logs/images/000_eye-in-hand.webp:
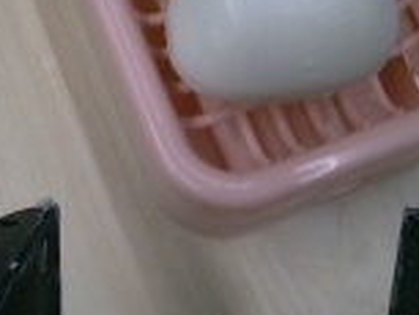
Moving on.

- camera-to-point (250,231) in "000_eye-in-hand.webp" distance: 16 centimetres.
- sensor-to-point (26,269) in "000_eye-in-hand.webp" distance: 8 centimetres.
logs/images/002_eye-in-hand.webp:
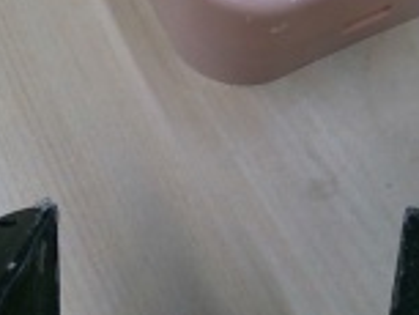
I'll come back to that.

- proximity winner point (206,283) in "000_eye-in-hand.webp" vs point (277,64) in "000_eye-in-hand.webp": Point (277,64) in "000_eye-in-hand.webp".
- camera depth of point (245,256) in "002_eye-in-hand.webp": 15 centimetres.
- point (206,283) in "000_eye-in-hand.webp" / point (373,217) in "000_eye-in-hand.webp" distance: 5 centimetres.
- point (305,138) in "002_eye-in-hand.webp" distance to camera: 16 centimetres.
